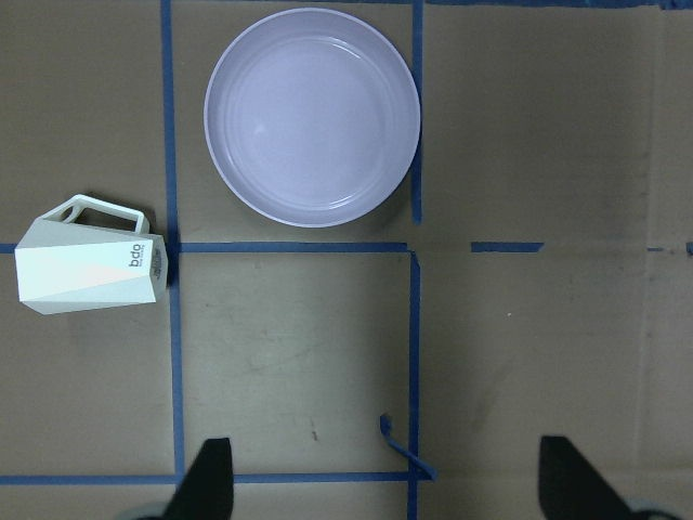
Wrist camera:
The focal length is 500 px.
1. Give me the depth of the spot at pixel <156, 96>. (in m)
The distance from the camera to the spot at pixel <156, 96> is 0.481 m.
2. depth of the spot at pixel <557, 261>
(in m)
The estimated depth of the spot at pixel <557, 261> from the camera is 0.510 m.
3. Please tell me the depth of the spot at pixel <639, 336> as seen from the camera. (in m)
The camera sees the spot at pixel <639, 336> at a depth of 0.521 m.
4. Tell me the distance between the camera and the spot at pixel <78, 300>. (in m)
Looking through the camera, the spot at pixel <78, 300> is about 0.433 m away.
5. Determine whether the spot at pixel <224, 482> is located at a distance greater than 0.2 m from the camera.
no
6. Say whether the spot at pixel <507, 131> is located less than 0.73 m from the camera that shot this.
yes
